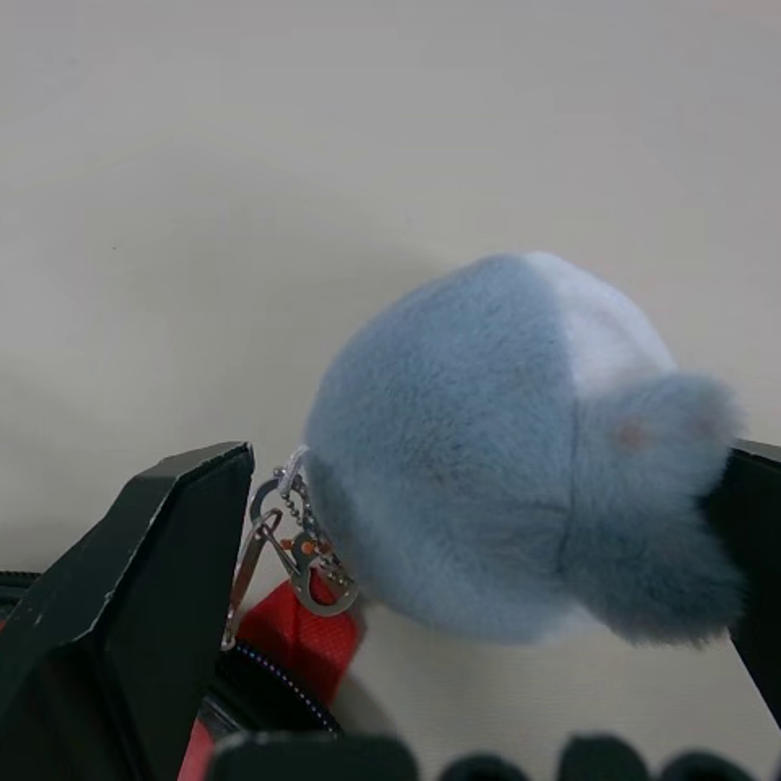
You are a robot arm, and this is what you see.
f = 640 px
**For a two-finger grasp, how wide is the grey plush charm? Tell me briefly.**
Close to 6 centimetres.

